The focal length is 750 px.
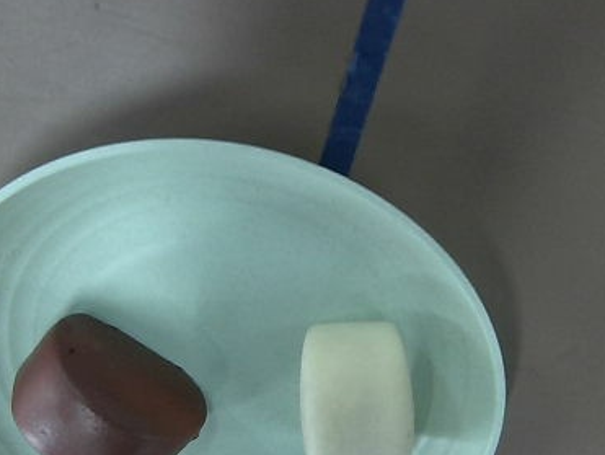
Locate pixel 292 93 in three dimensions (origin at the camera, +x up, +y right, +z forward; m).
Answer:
(0.040, -0.003, 0.227)

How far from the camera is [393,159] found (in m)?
0.235

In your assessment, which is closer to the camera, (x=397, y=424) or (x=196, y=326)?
(x=397, y=424)

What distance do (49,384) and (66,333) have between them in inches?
0.69

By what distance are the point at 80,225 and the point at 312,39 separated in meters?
0.097

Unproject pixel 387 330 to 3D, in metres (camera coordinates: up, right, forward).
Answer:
(-0.035, 0.029, 0.252)

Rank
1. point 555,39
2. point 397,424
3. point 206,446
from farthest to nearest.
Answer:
point 206,446, point 397,424, point 555,39

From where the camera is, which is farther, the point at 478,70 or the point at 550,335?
the point at 550,335

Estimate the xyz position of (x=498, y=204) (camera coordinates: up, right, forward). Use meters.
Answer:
(0.007, 0.062, 0.240)

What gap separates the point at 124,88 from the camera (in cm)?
23.0

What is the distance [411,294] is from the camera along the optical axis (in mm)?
252

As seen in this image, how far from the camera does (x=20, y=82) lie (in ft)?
0.757

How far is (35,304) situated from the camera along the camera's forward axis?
265 mm

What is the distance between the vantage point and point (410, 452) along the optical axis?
9.52 inches

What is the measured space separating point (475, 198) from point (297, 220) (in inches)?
2.25

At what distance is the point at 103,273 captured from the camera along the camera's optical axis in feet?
0.847

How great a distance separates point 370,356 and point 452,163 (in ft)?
0.217

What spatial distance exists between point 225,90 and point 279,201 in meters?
0.038

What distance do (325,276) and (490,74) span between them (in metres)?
0.083

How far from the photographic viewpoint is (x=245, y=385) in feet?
0.912

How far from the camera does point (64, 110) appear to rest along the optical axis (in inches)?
9.22

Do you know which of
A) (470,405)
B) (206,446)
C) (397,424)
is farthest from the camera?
(206,446)
